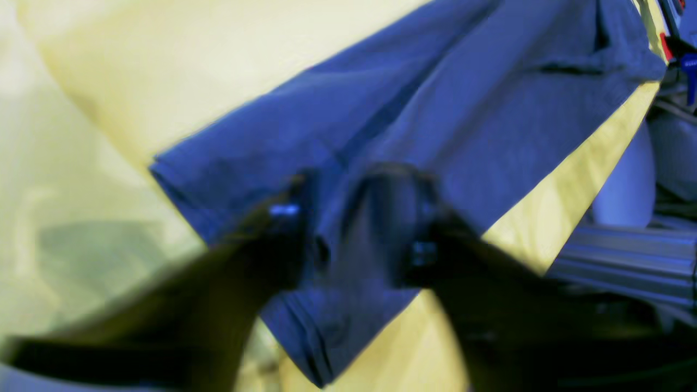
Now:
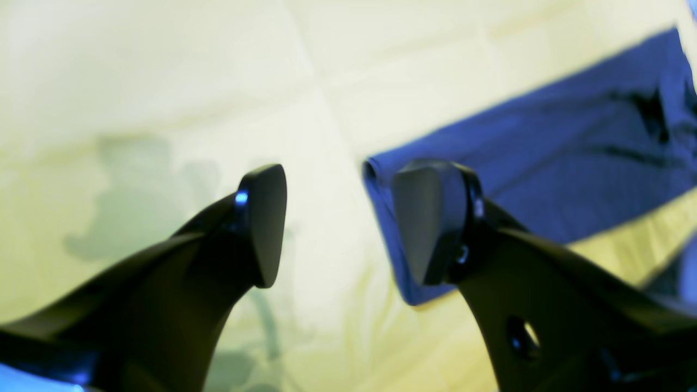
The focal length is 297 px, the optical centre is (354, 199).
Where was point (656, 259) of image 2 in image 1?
[596, 186]
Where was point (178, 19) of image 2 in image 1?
out of view
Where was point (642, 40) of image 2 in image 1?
out of view
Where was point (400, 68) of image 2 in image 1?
out of view
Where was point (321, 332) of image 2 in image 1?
out of view
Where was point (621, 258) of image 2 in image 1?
[565, 199]
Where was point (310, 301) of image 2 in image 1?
out of view
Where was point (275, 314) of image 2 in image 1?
out of view
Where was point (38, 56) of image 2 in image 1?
out of view
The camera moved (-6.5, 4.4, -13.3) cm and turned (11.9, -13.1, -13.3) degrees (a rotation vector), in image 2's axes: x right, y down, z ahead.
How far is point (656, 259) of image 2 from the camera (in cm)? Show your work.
In image 1: (596, 186)
Lens distortion: too large to triangulate
Depth by eye ≈ 40.5 cm
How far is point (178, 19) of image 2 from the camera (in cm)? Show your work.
In image 1: out of view, so can't triangulate
Depth by eye ≈ 26.4 cm
